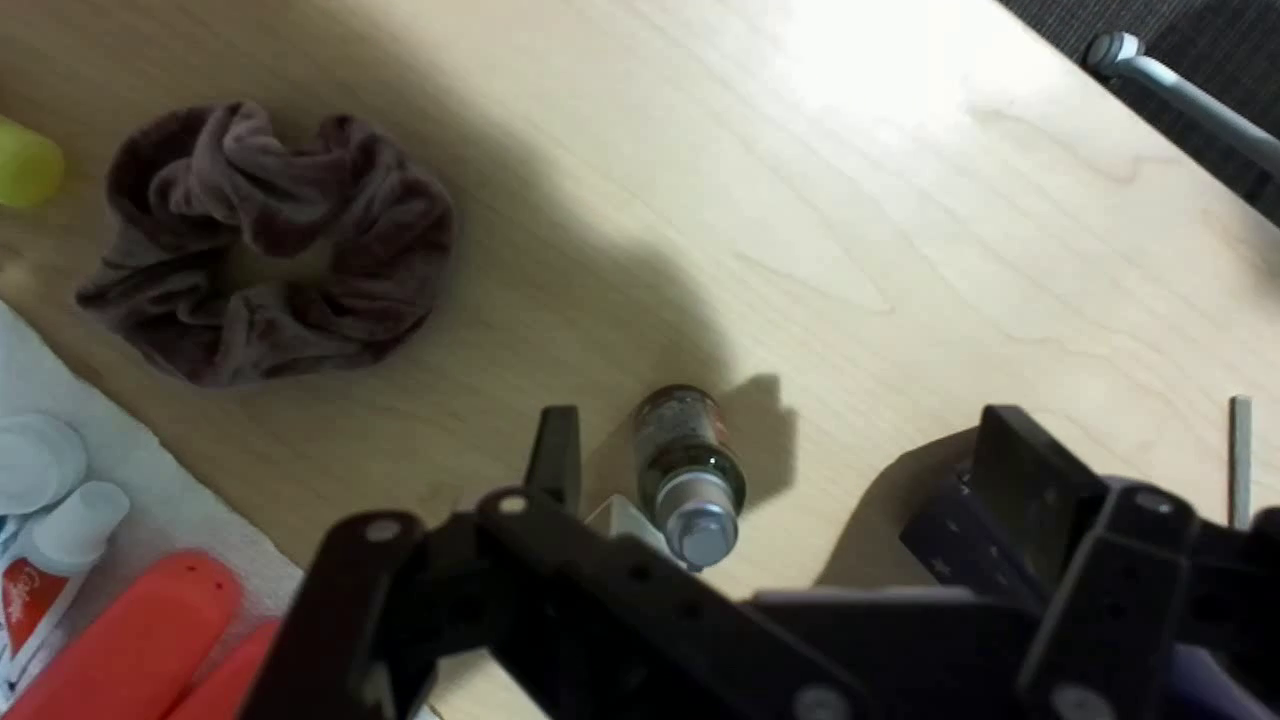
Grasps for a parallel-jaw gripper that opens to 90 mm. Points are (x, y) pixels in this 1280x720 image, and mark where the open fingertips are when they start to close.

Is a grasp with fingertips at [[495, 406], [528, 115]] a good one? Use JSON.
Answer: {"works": false, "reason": "misses"}

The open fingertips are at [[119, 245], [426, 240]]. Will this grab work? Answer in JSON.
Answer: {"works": false, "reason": "slips"}

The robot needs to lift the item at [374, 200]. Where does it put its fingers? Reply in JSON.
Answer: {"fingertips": [[280, 84], [285, 389]]}

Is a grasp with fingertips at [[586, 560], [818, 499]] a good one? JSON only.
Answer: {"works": false, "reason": "slips"}

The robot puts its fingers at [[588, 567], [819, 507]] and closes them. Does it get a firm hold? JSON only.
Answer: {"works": false, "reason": "slips"}

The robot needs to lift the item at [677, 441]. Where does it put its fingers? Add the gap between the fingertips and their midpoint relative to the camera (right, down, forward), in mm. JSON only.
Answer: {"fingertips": [[570, 501], [810, 450]], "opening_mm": 67, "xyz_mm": [13, 31, 200]}

